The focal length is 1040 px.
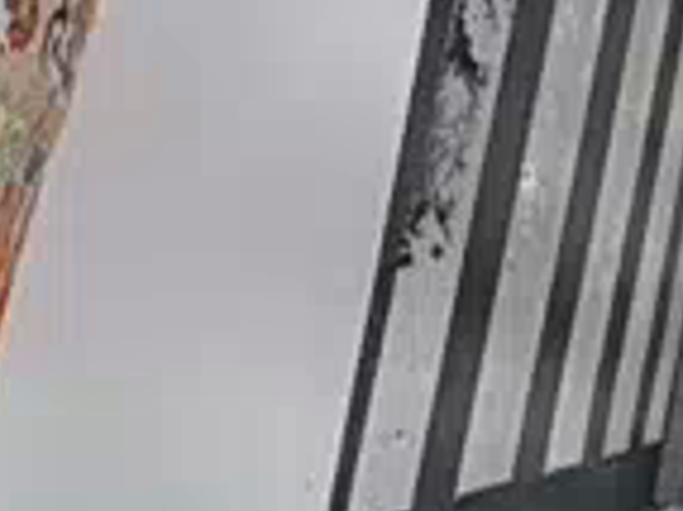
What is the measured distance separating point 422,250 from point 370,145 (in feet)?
6.70

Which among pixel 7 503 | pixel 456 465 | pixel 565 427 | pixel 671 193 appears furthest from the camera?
pixel 671 193

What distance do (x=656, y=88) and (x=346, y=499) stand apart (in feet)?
9.02

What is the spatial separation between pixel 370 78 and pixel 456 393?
2.50 metres

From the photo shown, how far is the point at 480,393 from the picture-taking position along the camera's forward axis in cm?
314.9

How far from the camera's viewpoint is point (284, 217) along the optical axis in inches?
18.50

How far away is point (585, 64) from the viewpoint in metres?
3.48

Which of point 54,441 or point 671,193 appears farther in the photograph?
point 671,193

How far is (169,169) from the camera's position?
15.32 inches

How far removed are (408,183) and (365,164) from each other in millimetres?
1894

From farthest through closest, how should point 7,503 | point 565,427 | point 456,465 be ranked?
point 565,427, point 456,465, point 7,503

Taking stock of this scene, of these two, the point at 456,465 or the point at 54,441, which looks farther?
the point at 456,465

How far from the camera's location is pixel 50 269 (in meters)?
0.34

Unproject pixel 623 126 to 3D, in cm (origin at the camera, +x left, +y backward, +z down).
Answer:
(-109.1, -410.8, -51.1)

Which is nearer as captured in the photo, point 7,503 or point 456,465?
point 7,503

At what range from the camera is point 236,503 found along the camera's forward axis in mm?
481

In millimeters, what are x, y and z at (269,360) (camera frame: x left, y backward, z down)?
(34, -483, 48)

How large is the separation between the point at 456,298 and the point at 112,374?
2470 millimetres

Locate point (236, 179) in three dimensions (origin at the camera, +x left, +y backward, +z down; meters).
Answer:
(0.044, -0.430, -0.032)

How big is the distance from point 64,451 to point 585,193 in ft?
11.63

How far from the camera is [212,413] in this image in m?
0.45

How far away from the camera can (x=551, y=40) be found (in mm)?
3135

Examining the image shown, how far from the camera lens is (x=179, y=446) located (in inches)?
16.94
